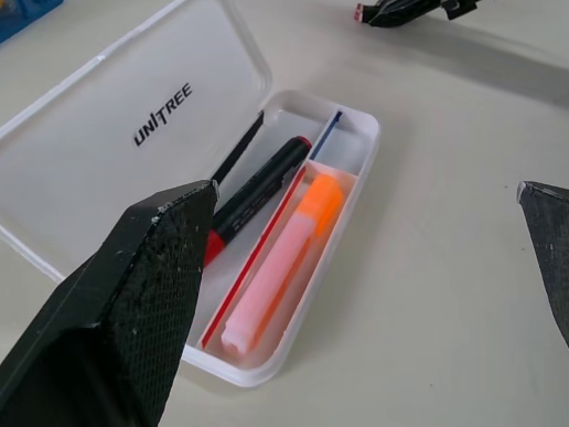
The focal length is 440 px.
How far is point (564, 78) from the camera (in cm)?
41.8
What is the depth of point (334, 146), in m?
0.32
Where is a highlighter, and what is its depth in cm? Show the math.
Position in the image: (319, 206)
Endpoints: (229, 352), (336, 180)
Span in pixels = √((336 − 229)² + (352 − 180)²) = 203 px
Actual span ≈ 11.3 cm
Distance from the camera = focal length × actual span / span in pixels = 440 × 11.3 / 203 = 24.5 cm
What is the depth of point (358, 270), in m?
0.26
